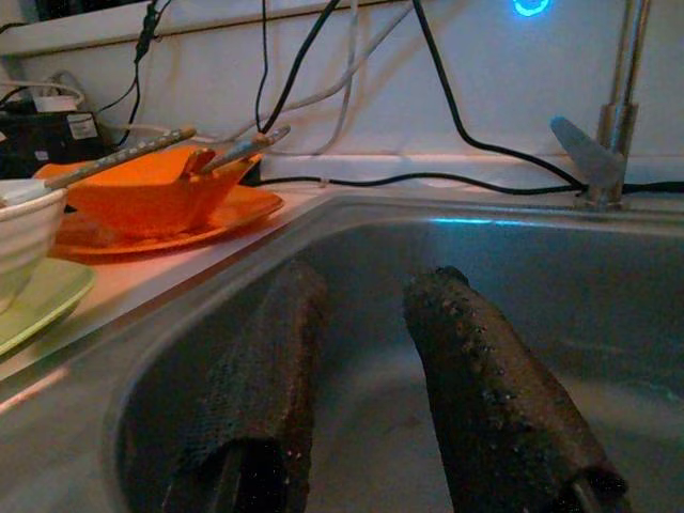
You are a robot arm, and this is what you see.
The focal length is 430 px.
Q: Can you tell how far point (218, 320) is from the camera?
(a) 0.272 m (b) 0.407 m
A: (a)
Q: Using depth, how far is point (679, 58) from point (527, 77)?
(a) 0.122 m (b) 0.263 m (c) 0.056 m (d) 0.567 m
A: (a)
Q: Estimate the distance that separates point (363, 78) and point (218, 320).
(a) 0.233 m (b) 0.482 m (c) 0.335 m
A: (c)
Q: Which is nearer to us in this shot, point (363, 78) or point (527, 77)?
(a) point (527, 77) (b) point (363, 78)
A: (a)
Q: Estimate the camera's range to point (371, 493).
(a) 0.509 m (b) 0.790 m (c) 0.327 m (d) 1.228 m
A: (c)
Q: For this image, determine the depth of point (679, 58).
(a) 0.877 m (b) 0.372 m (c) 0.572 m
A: (b)
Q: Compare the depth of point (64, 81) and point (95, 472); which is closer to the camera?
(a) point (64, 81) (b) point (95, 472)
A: (b)
